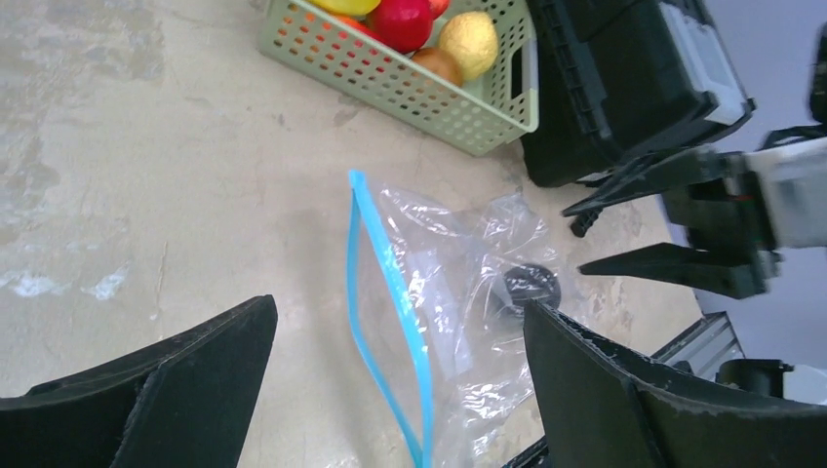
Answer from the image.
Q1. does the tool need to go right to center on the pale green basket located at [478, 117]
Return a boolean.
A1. true

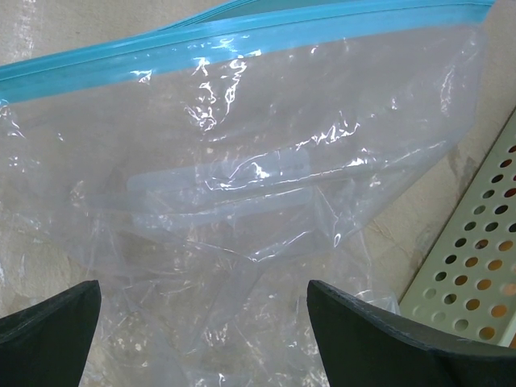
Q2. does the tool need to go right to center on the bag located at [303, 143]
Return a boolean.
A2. true

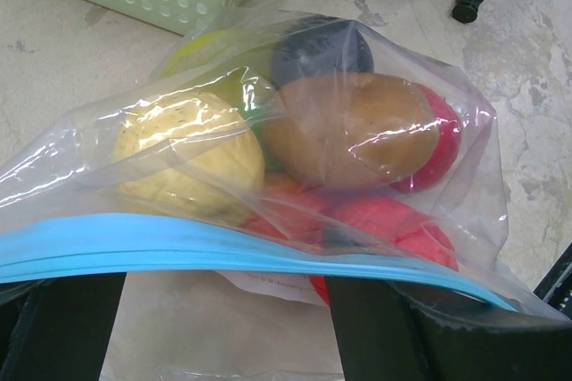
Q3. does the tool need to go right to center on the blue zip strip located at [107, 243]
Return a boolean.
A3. false

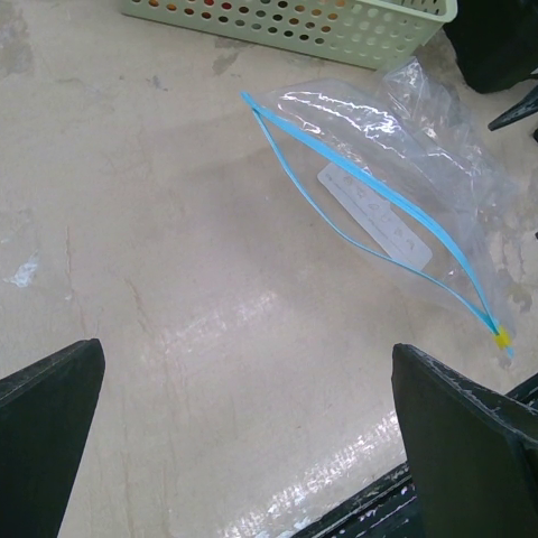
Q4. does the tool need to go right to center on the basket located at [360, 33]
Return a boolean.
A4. true

